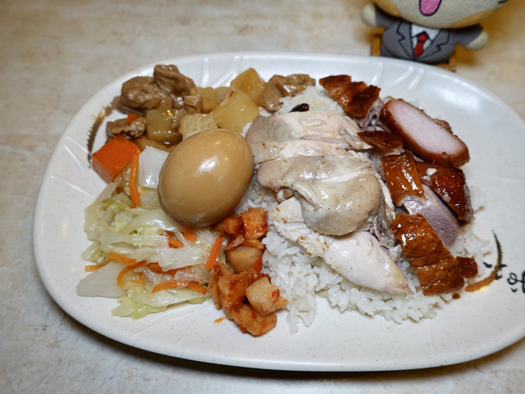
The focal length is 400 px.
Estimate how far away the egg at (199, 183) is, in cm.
20.2
